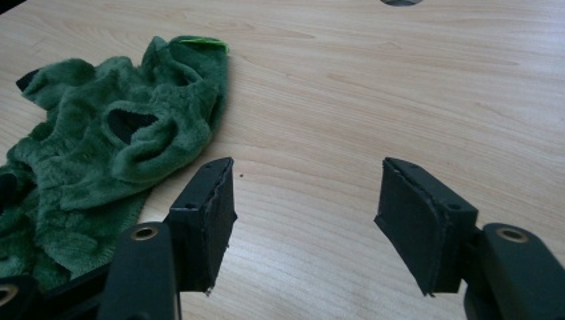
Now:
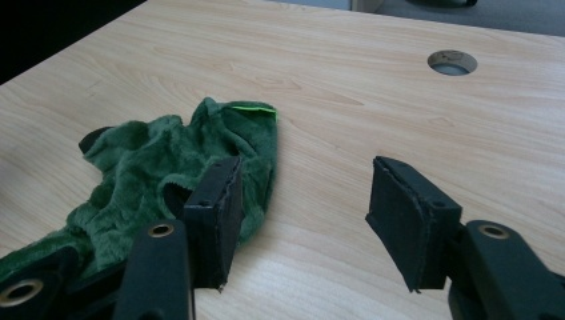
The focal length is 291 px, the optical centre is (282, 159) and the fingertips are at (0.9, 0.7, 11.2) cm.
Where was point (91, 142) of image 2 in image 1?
[29, 78]
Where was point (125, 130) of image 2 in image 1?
[67, 66]
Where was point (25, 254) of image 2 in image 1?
out of view
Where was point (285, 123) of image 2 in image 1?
[238, 59]
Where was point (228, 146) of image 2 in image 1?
[179, 79]
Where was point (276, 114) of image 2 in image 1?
[227, 48]
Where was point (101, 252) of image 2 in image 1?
[43, 177]
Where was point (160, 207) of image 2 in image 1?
[104, 132]
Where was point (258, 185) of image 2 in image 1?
[204, 104]
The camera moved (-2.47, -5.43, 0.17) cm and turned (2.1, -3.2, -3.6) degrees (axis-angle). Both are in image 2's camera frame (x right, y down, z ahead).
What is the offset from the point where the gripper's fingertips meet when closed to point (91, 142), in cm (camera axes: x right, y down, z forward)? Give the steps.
In image 1: (29, 78)
Lens distortion: small
Without the rotation = (29, 78) rotated by (-2.1, 3.2, 3.6) degrees = (63, 78)
Shift in y = 78 - 142 = -64 px
Pixels from centre = 78 - 159 = -81 px
Depth = (focal length * move down - pixels from centre * move ahead) / shift = (291 * (-5.43) - (-81) * 0.17) / (-64) = (-1580.13 - (-13.77)) / (-64) = -1566.36 / (-64) = 24.5 cm
Right of the camera = (x - centre x) * depth / focal length = (91 - 282) * 24.5 / 291 = -16.1 cm
Down from the camera = (y - centre y) * depth / focal length = (142 - 159) * 24.5 / 291 = -1.4 cm
From the fingertips = (right, down, depth) - fingertips = (-16.1, -1.4, 24.5) - (0.9, 0.7, 11.2) = (-17.0, -2.1, 13.3) cm
If I closed now, would that point be between the fingertips? no
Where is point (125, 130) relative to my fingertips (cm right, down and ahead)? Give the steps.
In image 1: (67, 66)
Lens distortion: small
Without the rotation = (67, 66) rotated by (-2.1, 3.2, 3.6) degrees = (99, 69)
Shift in y = 69 - 130 = -61 px
Pixels from centre = 69 - 159 = -90 px
Depth = (focal length * move down - pixels from centre * move ahead) / shift = (291 * (-5.43) - (-90) * 0.17) / (-61) = (-1580.13 - (-15.3)) / (-61) = -1564.83 / (-61) = 25.7 cm
Right of the camera = (x - centre x) * depth / focal length = (125 - 282) * 25.7 / 291 = -13.9 cm
Down from the camera = (y - centre y) * depth / focal length = (130 - 159) * 25.7 / 291 = -2.6 cm
From the fingertips = (right, down, depth) - fingertips = (-13.9, -2.6, 25.7) - (0.9, 0.7, 11.2) = (-14.8, -3.3, 14.5) cm
If I closed now, would that point be between the fingertips? no
